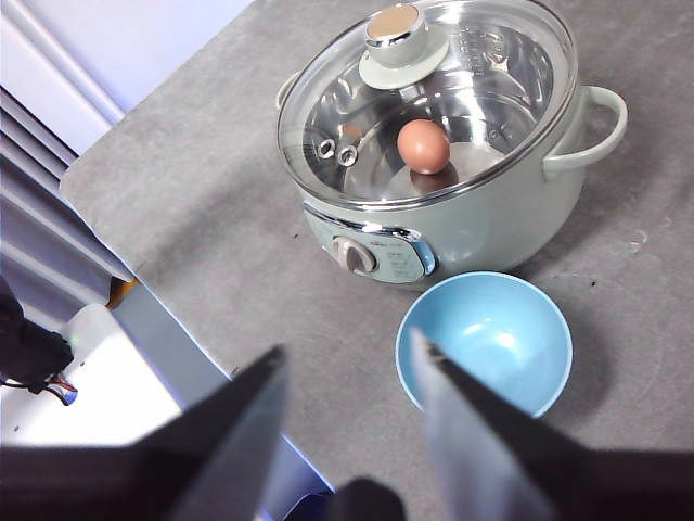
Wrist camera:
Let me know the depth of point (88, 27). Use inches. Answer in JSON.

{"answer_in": 45.2}

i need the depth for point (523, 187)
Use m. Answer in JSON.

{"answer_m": 0.334}

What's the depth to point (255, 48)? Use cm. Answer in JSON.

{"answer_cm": 79.0}

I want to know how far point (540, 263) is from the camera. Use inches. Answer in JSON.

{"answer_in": 16.5}

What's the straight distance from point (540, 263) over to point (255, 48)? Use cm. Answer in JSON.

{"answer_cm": 59.8}

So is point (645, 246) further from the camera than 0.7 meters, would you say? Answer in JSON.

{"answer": false}

